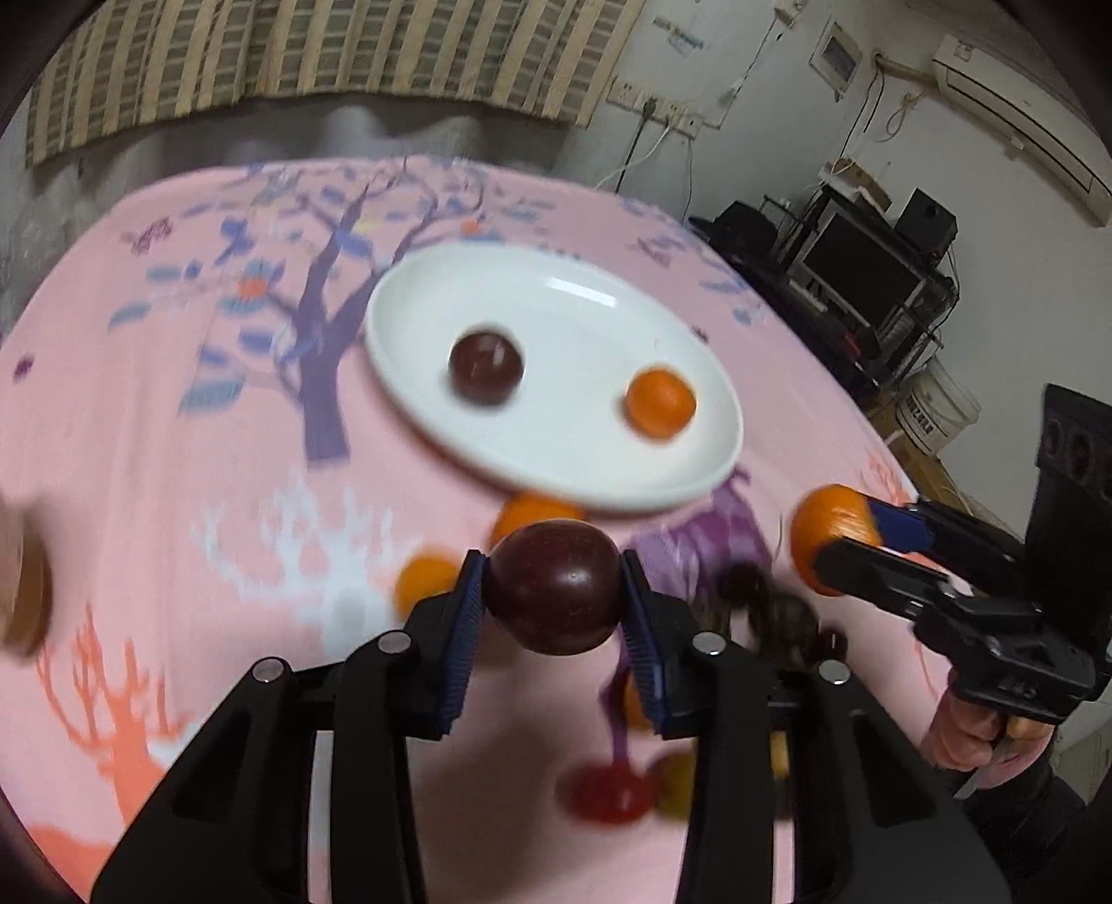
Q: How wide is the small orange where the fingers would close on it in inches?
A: About 1.7 in.
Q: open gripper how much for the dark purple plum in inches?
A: Just about 1.4 in.
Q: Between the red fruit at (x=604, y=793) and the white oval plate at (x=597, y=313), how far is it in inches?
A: That's roughly 13.1 in.
